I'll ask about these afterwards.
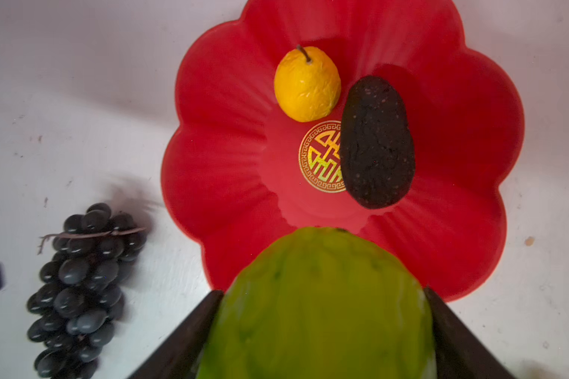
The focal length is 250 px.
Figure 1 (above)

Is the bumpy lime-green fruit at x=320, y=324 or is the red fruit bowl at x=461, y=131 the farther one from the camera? The red fruit bowl.
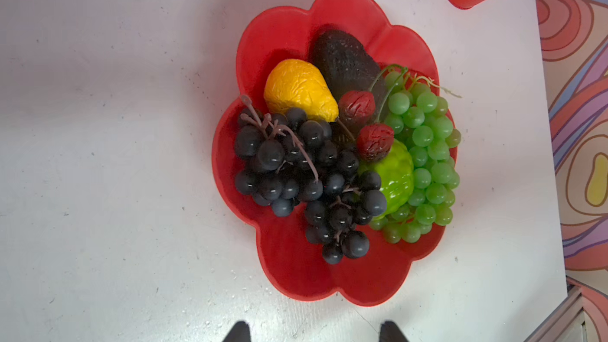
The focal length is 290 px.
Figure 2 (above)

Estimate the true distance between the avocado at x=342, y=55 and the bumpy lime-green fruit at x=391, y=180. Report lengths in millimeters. Approx. 106 mm.
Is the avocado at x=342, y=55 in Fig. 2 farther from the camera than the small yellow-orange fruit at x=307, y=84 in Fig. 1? Yes.
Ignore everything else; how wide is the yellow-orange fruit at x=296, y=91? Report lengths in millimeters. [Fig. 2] Approx. 35 mm.
